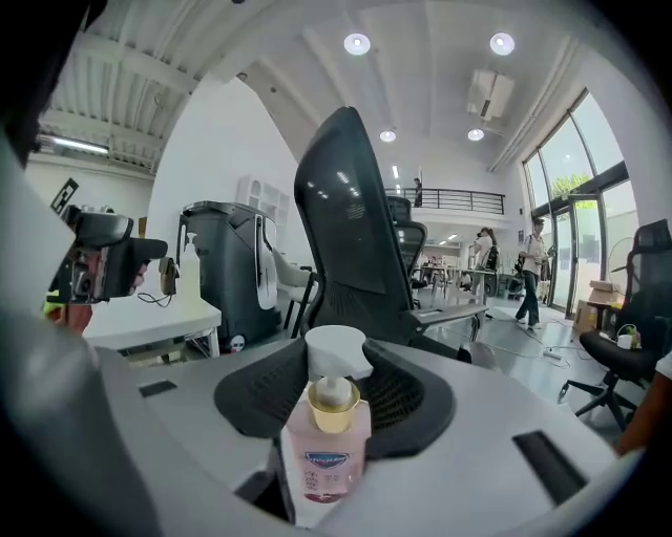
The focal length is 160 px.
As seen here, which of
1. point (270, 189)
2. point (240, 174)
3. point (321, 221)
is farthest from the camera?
point (270, 189)

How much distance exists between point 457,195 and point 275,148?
575.2cm

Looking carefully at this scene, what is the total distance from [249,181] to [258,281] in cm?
179.8

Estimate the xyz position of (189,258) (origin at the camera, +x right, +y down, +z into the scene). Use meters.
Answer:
(-0.548, -0.018, 0.464)

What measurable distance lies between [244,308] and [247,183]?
198.9 centimetres

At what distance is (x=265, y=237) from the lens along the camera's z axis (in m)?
1.183

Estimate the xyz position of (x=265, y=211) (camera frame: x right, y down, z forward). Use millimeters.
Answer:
(-1201, -870, 2444)

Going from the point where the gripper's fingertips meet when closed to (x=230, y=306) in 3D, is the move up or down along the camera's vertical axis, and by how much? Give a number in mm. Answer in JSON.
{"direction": "down", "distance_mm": 236}

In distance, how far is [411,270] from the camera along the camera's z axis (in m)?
0.984

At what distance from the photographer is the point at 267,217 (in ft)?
3.924

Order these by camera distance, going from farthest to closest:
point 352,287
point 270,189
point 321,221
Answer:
point 270,189
point 321,221
point 352,287

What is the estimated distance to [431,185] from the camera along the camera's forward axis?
513.4cm

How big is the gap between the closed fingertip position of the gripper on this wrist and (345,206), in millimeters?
239

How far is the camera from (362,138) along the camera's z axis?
7.36 inches

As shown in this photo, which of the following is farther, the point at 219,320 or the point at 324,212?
the point at 219,320

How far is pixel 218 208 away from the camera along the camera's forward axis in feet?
2.746

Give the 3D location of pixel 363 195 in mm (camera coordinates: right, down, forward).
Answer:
(40, -103, 228)

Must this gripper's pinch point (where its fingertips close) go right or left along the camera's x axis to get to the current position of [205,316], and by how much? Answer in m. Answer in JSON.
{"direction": "left", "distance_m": 0.459}

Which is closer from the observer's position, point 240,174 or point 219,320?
point 219,320

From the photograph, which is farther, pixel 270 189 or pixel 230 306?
pixel 270 189

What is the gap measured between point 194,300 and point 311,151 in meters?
0.640

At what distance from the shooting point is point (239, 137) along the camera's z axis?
1.878m

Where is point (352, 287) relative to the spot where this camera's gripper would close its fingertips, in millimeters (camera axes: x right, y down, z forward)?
(43, 5, 266)

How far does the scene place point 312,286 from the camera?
1048 mm

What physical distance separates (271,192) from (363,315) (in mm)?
2872

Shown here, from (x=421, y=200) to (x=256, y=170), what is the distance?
17.746 ft

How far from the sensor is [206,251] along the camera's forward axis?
0.852 m
